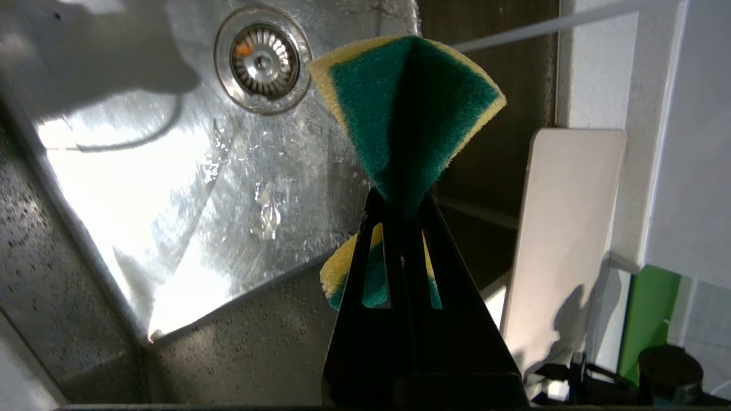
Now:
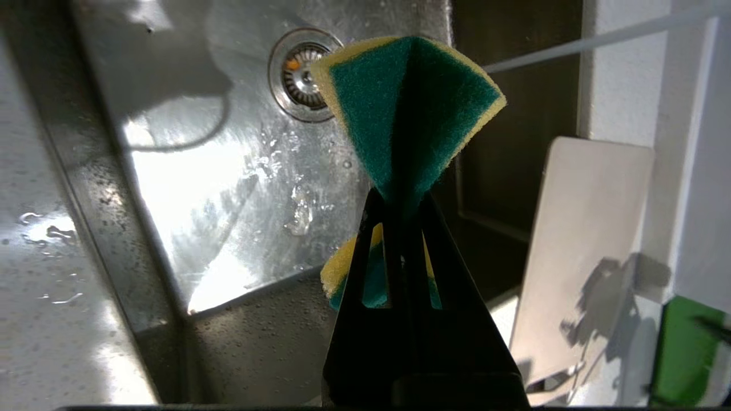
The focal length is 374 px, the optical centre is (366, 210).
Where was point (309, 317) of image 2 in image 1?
[286, 330]
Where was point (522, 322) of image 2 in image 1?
[513, 314]
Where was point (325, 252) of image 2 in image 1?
[297, 254]
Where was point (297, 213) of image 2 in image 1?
[262, 217]
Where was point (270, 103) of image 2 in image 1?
[220, 95]
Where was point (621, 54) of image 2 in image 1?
[598, 27]
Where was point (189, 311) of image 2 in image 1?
[150, 338]
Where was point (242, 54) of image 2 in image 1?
[181, 40]
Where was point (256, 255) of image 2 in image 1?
[221, 267]
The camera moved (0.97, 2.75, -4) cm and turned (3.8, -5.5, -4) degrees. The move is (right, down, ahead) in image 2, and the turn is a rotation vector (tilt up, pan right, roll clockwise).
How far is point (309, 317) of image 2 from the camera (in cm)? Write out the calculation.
In image 1: (286, 330)
Lens distortion: small
With the camera's turn undone = (286, 330) rotated by (-3.8, 5.5, 4) degrees = (312, 351)
Parallax in y = 351 - 317 = 34 px
Pixels from centre = 351 - 210 = 141 px
Depth = (focal length * move down - pixels from centre * move ahead) / parallax = (374 * 2.75 - 141 * (-4)) / 34 = (1028.5 - (-564)) / 34 = 1592.5 / 34 = 46.8 cm
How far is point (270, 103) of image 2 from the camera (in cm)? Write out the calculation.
In image 1: (220, 95)
Lens distortion: small
With the camera's turn undone = (220, 95) rotated by (-3.8, 5.5, 4) degrees = (269, 117)
Parallax in y = 117 - 103 = 14 px
Pixels from centre = 117 - 210 = -93 px
Depth = (focal length * move down - pixels from centre * move ahead) / parallax = (374 * 2.75 - (-93) * (-4)) / 14 = (1028.5 - 372) / 14 = 656.5 / 14 = 46.9 cm
